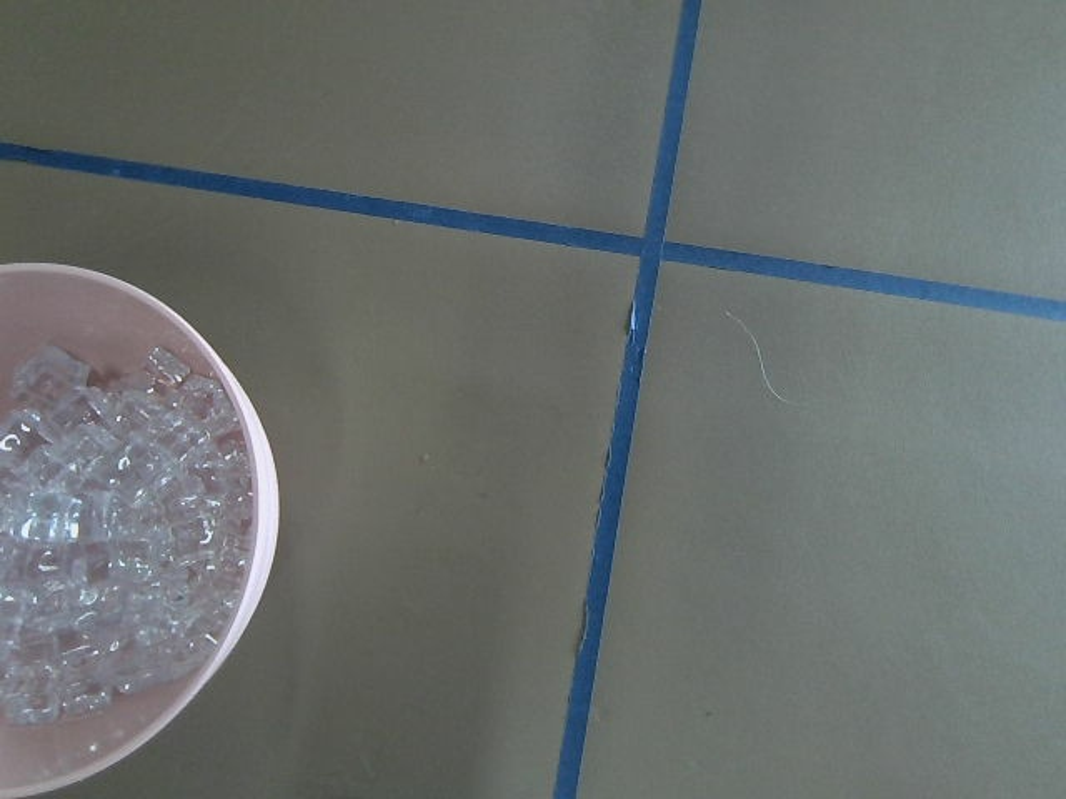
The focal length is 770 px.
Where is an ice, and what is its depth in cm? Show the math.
Pixel: (124, 470)
Endpoints: (125, 375), (125, 693)
Size in pixels = 693 − 375 = 318 px
True size ≈ 14.3 cm
Distance from the camera = focal length × true size ÷ size in pixels = 770 × 14.3 ÷ 318 = 34.6 cm
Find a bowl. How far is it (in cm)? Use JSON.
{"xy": [84, 312], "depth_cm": 33.4}
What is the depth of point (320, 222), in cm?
40.7
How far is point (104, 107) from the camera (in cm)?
42.1
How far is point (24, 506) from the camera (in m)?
0.329
